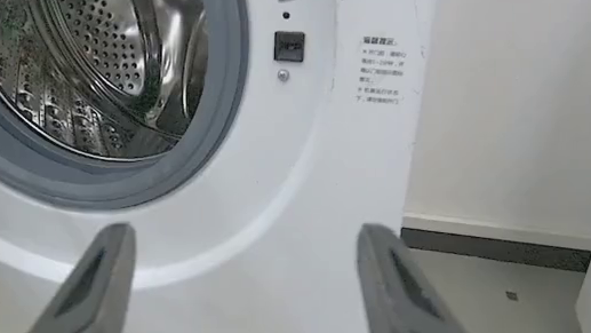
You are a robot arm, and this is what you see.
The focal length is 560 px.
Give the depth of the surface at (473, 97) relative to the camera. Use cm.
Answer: The surface at (473, 97) sits about 89.0 cm away.
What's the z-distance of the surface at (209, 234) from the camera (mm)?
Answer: The surface at (209, 234) sits about 496 mm away.
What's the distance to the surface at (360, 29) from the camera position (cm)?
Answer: I'd estimate 38.4 cm.
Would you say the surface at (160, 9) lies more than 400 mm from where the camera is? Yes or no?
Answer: Yes.
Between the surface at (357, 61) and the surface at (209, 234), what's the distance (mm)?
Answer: My estimate is 204 mm.
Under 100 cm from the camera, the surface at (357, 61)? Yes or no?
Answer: Yes.
